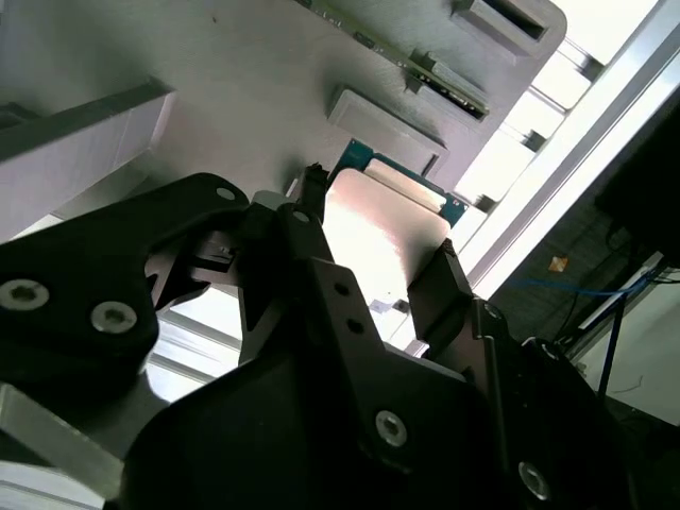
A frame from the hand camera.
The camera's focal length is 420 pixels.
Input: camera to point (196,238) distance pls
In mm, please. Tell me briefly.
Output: Its depth is about 103mm.
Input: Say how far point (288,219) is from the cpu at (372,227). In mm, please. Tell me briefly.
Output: That's roughly 42mm.
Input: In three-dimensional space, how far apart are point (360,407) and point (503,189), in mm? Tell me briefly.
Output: Roughly 191mm.
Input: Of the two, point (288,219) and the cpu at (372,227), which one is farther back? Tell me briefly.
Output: The farther one is the cpu at (372,227).
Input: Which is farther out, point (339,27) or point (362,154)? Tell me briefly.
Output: Probably point (339,27).
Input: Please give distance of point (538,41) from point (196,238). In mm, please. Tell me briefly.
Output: Just about 151mm.
